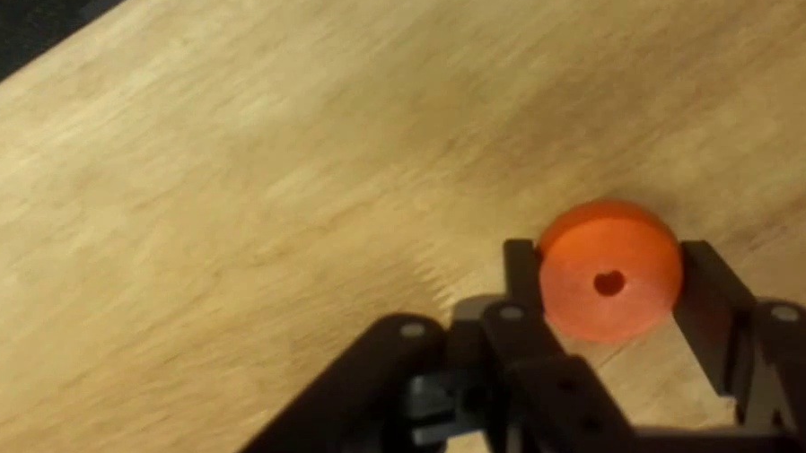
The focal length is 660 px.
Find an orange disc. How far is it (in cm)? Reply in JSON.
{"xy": [609, 247], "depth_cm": 16.2}
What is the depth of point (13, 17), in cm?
94.8
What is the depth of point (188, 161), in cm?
17.8
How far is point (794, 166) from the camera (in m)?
0.188
